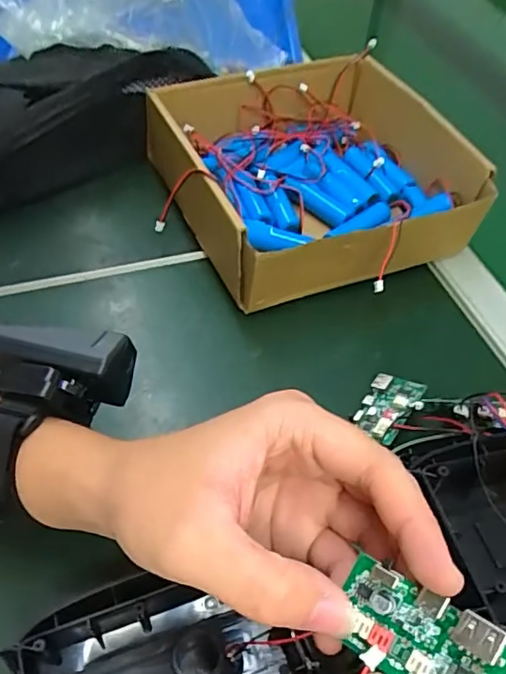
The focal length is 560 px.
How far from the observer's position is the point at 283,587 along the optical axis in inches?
6.20

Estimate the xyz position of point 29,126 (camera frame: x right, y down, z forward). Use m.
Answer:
(-0.164, -0.150, 0.436)

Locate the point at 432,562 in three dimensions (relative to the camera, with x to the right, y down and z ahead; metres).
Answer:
(0.055, 0.070, 0.163)

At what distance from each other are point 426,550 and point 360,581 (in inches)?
1.07

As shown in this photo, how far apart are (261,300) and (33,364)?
0.604ft

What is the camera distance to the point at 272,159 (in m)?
0.51

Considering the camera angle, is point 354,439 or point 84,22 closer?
point 354,439

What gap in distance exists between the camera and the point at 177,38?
573mm

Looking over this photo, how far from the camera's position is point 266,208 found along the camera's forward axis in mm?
462

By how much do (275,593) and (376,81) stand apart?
0.47 meters

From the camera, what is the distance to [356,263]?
41.2 centimetres

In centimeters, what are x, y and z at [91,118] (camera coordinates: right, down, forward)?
(-13.1, -17.3, 48.5)

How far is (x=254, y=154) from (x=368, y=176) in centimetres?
9.9

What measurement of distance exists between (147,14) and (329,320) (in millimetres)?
315

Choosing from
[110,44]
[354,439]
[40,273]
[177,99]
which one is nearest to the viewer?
[354,439]

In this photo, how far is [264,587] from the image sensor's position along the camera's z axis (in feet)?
0.52

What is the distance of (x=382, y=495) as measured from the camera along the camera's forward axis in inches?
7.02

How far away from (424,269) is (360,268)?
72 millimetres

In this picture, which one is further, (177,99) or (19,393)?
(177,99)

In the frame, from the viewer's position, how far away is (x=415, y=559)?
0.17 metres

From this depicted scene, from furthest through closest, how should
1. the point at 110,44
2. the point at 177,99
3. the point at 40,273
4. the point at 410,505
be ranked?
the point at 110,44, the point at 177,99, the point at 40,273, the point at 410,505

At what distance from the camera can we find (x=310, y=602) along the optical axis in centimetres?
16.1

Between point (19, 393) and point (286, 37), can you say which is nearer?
point (19, 393)
